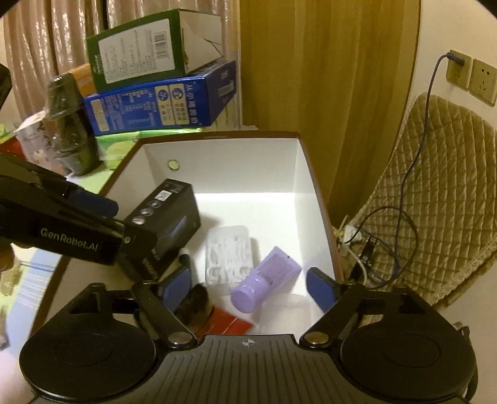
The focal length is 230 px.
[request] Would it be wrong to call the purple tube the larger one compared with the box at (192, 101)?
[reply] Yes
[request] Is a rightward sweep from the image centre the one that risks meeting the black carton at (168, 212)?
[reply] No
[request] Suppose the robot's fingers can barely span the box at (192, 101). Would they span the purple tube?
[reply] Yes
